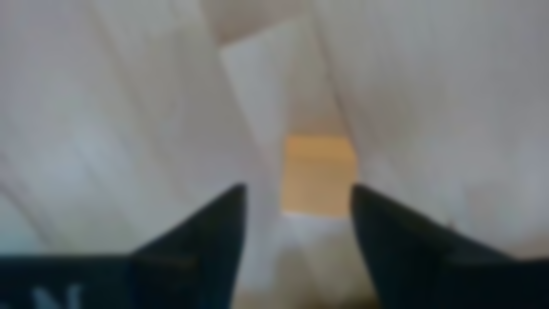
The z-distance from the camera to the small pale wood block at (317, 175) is 13.0 cm.
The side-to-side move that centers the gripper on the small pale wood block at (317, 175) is 1.0 cm right.
